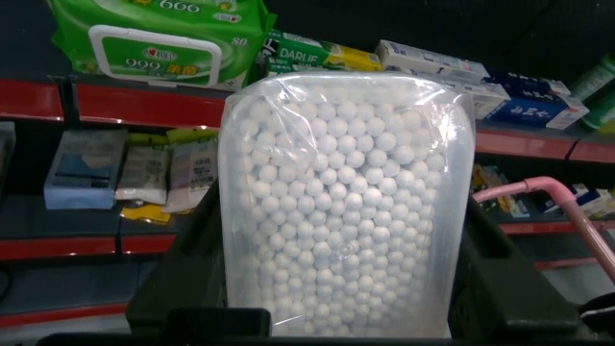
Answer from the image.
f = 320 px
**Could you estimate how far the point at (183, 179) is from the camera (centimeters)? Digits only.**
70.0

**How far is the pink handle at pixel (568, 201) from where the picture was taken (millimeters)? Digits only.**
580

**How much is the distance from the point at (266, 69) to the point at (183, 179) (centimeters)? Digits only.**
41.4

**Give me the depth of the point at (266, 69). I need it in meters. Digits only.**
0.376

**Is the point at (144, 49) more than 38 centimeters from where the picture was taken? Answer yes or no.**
No

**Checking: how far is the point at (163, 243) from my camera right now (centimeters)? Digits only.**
68.5

